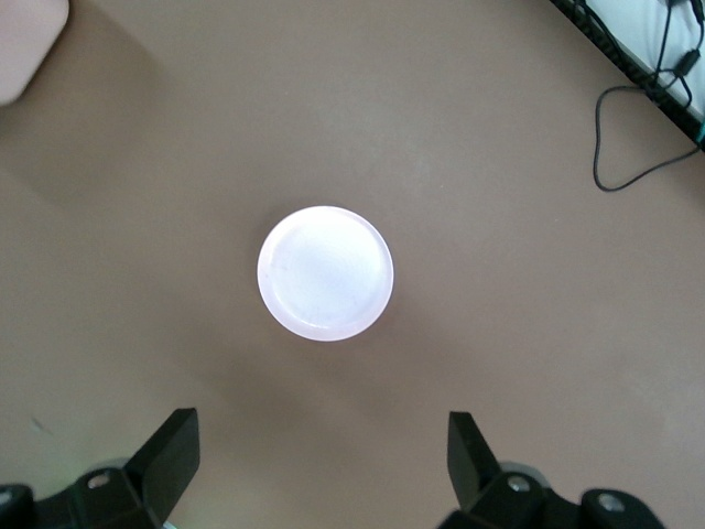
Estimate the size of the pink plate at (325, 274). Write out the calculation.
Actual size ≈ 18.7 cm
Edges: (257, 273), (393, 273)
Size in pixels = 393 - 257 = 136 px
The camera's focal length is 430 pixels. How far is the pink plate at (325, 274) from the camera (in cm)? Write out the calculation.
Depth = focal length · actual size / size in pixels = 430 · 18.7 / 136 = 59.1 cm
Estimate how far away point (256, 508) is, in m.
0.656
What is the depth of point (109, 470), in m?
0.109
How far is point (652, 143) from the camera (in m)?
0.547
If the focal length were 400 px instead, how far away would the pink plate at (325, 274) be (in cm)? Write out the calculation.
Depth = focal length · actual size / size in pixels = 400 · 18.7 / 136 = 55.0 cm
